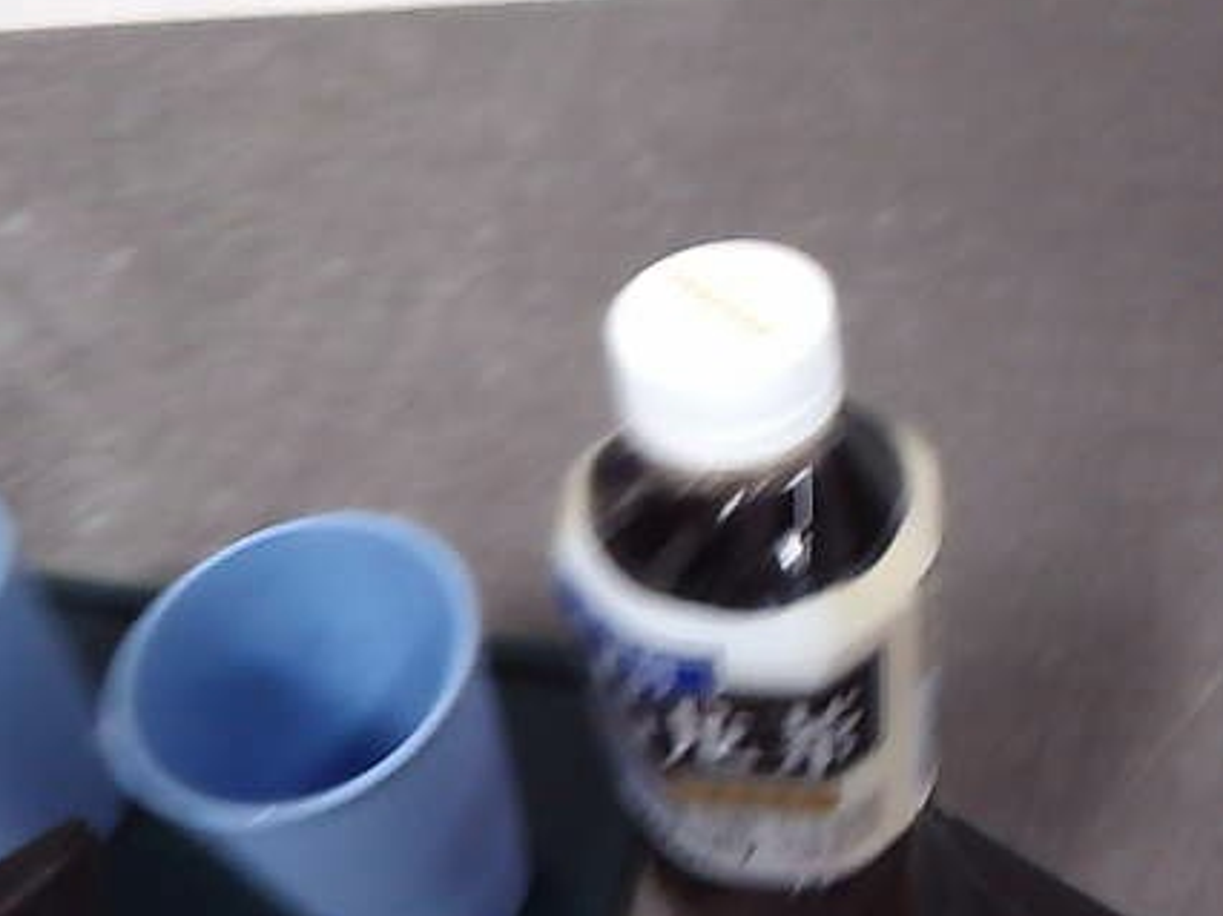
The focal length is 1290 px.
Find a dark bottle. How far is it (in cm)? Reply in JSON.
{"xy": [753, 670], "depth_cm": 18.9}
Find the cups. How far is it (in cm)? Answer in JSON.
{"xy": [314, 722], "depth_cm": 34.2}
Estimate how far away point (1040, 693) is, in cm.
35.6
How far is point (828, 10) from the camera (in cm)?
60.7
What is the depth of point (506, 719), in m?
0.385
